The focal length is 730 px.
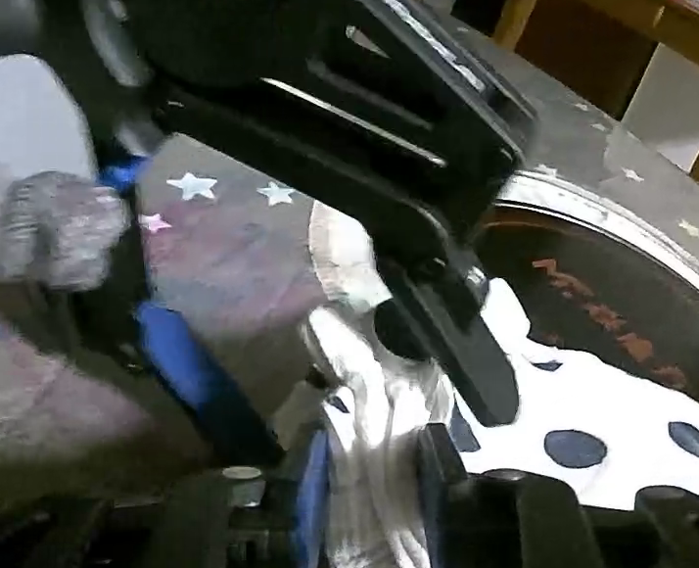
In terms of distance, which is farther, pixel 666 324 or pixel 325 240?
pixel 666 324

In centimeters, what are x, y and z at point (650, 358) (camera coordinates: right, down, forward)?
(16.1, 4.1, 36.4)

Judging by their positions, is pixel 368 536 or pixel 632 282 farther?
pixel 632 282

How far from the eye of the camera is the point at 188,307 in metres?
0.282

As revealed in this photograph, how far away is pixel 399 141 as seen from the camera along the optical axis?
124 mm

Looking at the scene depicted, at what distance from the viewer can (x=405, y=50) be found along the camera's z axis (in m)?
0.111

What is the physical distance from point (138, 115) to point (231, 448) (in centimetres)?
9.9

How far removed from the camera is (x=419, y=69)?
0.113 metres

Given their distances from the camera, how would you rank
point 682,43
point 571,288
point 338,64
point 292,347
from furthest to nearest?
point 682,43 > point 571,288 > point 292,347 > point 338,64

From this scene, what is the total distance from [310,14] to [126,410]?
6.30 inches

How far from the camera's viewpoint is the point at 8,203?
114mm

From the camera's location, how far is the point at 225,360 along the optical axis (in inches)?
10.38

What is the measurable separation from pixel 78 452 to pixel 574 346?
0.245m

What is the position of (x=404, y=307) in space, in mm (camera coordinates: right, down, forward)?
(11, 5, 149)

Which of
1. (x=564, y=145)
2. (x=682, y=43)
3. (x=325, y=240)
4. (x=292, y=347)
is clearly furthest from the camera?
(x=682, y=43)

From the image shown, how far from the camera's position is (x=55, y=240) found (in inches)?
4.76

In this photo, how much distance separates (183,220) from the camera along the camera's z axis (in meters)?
0.327

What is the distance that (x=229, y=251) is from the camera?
320mm

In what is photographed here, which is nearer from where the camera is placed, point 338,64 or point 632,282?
point 338,64

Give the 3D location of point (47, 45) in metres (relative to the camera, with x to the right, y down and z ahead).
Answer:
(-0.057, -0.044, 0.123)

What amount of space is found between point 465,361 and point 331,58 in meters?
0.069
